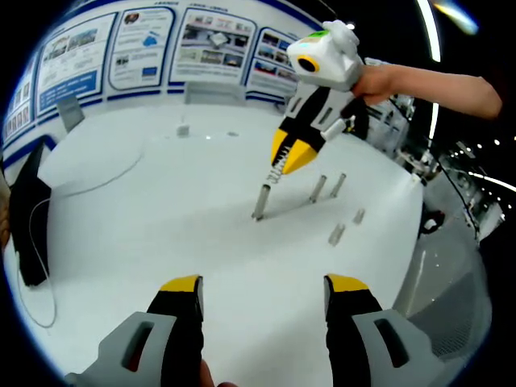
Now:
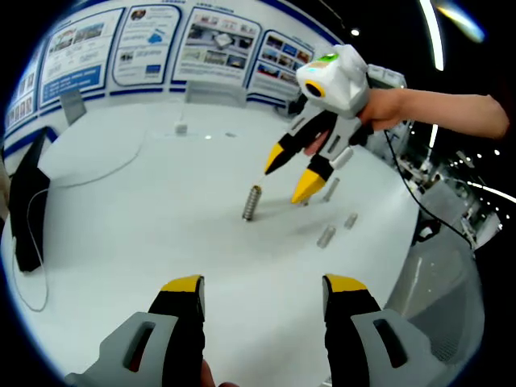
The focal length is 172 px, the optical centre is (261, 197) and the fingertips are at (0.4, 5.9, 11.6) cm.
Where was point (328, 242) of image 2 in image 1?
[338, 239]
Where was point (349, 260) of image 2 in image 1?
[358, 256]
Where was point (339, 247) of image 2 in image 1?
[349, 244]
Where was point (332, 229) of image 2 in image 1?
[342, 226]
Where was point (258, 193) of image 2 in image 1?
[267, 191]
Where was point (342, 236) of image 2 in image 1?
[351, 232]
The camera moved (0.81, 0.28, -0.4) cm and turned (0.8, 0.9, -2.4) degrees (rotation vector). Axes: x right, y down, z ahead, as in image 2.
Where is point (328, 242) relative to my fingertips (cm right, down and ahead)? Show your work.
In image 1: (338, 239)
Lens distortion: small
With the camera's turn undone = (338, 239) rotated by (-0.8, -0.9, 2.4) degrees = (333, 244)
Parallax in x = 333 − 328 = 5 px, too small to triangulate
Depth by eye ≈ 25.4 cm
Right of the camera ≈ 10.8 cm
Down from the camera ≈ 7.3 cm
From the fingertips = (right, down, depth) − fingertips = (10.8, 7.3, 25.4) − (0.4, 5.9, 11.6) = (10.4, 1.4, 13.8) cm
Between the fingers? no
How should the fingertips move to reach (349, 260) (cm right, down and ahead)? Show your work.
In image 1: (358, 256)
Lens distortion: too large to triangulate
Depth by eye ≈ 24.0 cm
Right of the camera ≈ 14.4 cm
Down from the camera ≈ 10.2 cm
From the fingertips = (right, down, depth) − fingertips = (14.4, 10.2, 24.0) − (0.4, 5.9, 11.6) = (14.0, 4.3, 12.4) cm
Between the fingers? no
